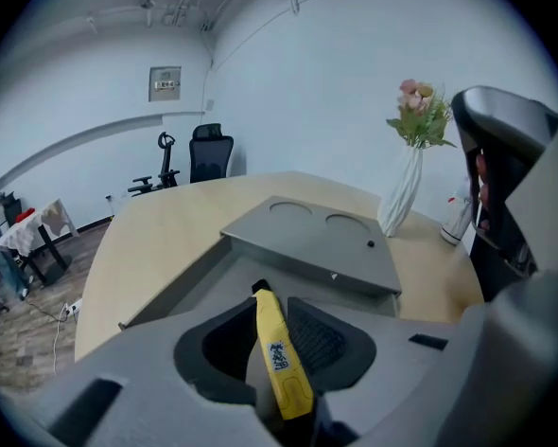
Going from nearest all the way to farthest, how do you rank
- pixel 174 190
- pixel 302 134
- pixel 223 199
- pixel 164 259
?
pixel 164 259 → pixel 223 199 → pixel 174 190 → pixel 302 134

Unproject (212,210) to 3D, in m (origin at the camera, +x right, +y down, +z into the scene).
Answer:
(-0.176, -0.035, 0.354)

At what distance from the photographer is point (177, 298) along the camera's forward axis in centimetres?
13.4

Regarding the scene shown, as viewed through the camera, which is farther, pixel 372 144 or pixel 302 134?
pixel 302 134

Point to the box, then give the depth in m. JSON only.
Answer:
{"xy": [182, 286], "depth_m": 0.140}

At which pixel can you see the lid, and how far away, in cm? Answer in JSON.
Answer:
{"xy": [314, 239], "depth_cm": 20.1}

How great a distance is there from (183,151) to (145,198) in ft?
6.875

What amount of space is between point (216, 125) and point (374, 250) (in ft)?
5.288

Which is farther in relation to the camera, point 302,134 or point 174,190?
point 302,134

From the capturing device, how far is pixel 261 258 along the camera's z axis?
0.652ft

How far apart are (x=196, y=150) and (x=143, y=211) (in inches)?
52.14

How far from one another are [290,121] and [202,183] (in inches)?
30.04

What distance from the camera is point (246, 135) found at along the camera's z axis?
4.377 ft

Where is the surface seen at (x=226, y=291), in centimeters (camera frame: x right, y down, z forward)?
(-6.5, 8.5, 16.0)

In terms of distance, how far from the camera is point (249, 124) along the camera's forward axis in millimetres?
1246

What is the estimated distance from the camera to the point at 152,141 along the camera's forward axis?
5.022ft

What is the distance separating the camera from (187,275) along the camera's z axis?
147mm

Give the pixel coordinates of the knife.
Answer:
[280,358]

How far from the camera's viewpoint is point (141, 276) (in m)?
0.156

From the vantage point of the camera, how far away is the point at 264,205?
0.291m
